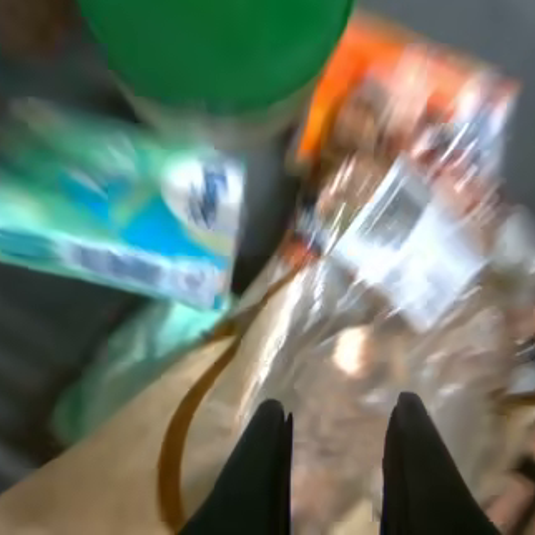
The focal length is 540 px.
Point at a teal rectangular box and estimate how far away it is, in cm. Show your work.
Pixel: (97, 210)
Edge pixels: (80, 278), (118, 121)
Span in pixels = √((118 − 80)² + (278 − 121)²) = 162 px
Real span ≈ 5.1 cm
Depth = focal length × real span / span in pixels = 540 × 5.1 / 162 = 17.0 cm
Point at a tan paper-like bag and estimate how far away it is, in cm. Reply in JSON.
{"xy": [122, 469], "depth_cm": 15.3}
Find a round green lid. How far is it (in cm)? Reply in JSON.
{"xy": [211, 12], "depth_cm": 12.9}
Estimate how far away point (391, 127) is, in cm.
19.3
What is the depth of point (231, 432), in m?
0.160
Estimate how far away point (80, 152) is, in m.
0.165
